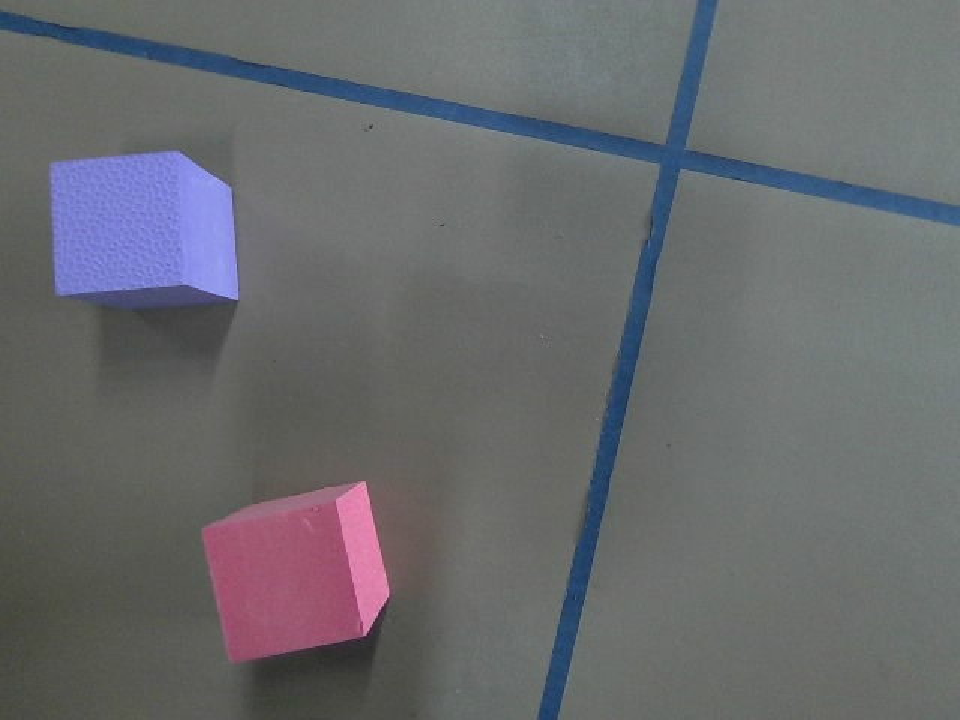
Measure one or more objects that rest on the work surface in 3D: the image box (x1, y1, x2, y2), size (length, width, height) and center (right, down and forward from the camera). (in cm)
pink cube: [202, 483, 388, 662], [6.4, 6.2, 6.5], [-8.1, 9.4, 32.9] cm
purple cube: [51, 152, 238, 309], [6.4, 6.4, 5.9], [-15.9, -5.8, 34.0] cm

